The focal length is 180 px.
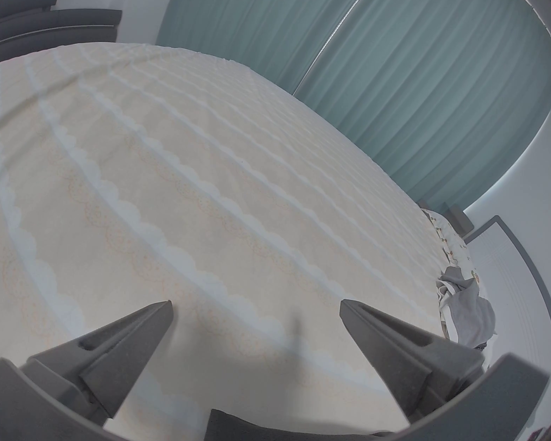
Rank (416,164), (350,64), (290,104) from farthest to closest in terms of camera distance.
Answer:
(416,164)
(350,64)
(290,104)

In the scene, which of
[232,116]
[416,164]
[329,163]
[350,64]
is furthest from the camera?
[416,164]

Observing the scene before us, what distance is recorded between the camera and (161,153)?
0.540 ft

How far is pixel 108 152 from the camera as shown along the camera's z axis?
12.7 centimetres

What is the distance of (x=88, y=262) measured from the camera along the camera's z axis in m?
0.080

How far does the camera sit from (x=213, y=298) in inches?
4.65

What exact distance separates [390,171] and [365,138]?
1.098 ft

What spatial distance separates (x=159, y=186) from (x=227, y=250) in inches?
3.36

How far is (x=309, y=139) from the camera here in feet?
1.580

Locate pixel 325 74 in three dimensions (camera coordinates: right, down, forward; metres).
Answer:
(0.388, -1.048, 1.086)

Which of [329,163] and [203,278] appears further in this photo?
[329,163]

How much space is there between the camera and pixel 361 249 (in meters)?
0.271

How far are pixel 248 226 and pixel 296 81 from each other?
4.826 feet

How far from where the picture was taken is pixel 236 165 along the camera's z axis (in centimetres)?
22.3

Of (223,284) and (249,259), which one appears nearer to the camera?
(223,284)

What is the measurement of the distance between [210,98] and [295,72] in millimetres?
1226

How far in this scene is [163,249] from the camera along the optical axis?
0.117m

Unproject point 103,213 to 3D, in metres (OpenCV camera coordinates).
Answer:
(-0.127, -0.005, 0.101)

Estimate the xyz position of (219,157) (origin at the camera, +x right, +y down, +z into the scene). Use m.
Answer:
(-0.069, -0.079, 0.213)

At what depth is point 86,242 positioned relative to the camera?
3.31 inches

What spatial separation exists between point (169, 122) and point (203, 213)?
0.156 meters

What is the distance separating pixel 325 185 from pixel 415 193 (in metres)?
1.474

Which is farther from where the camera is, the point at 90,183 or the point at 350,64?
the point at 350,64
